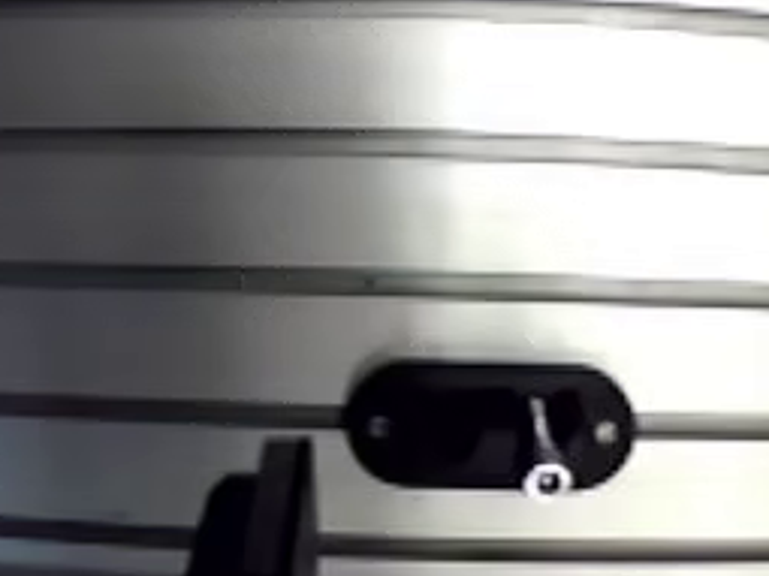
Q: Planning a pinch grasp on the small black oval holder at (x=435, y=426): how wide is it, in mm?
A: 45 millimeters
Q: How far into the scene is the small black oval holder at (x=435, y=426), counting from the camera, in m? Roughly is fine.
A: 0.41 meters
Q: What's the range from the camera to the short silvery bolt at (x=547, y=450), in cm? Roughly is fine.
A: 38 centimeters
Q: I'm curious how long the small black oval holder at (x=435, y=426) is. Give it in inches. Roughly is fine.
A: 4 inches
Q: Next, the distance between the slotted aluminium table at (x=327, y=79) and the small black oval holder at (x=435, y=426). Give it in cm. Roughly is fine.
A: 13 centimeters
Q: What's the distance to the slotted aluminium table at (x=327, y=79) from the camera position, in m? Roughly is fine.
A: 0.40 meters
